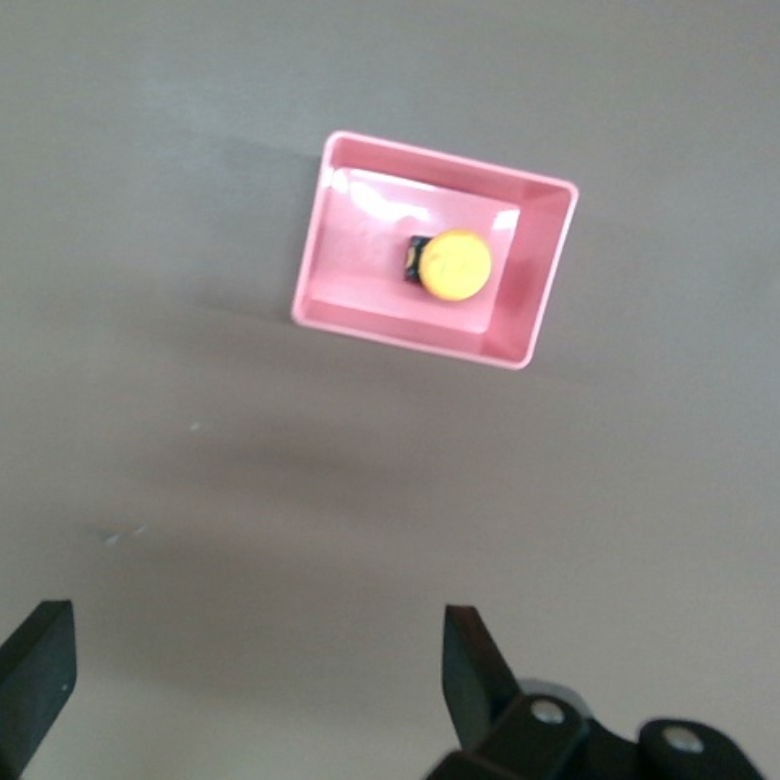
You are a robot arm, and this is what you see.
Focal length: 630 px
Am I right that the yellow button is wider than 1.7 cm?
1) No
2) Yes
2) Yes
